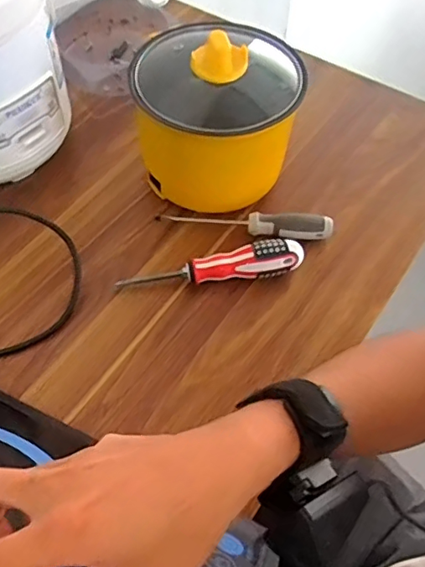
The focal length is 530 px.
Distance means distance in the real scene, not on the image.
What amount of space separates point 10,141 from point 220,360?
12.45 inches

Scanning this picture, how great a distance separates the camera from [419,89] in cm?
218.1

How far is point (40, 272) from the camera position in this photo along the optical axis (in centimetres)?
52.5

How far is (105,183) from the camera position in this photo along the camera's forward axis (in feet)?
2.03

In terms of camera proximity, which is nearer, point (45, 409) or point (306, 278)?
point (45, 409)

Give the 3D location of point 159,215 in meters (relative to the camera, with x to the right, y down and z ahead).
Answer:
(-0.059, -0.074, 0.581)

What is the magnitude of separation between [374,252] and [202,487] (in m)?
0.42

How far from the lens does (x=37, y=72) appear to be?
1.757 ft

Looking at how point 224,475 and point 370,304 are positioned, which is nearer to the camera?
point 224,475

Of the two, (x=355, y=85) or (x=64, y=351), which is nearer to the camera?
(x=64, y=351)

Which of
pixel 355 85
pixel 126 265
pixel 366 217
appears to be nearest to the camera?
pixel 126 265

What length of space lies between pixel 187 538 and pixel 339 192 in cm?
48.6

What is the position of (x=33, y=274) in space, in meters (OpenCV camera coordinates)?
(-0.183, -0.008, 0.525)

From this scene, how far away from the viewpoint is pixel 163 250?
1.819 feet

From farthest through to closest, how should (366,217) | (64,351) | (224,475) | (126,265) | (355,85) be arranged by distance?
(355,85) → (366,217) → (126,265) → (64,351) → (224,475)

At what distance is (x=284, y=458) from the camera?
0.841 ft

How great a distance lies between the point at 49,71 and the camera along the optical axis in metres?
0.55

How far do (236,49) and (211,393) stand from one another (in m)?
0.33

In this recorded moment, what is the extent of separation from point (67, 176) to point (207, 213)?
0.18 m

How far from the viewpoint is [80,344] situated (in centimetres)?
50.0

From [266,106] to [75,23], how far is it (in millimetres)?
367

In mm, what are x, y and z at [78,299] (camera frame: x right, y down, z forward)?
(-136, 16, 522)

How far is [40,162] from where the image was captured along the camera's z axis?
607 mm
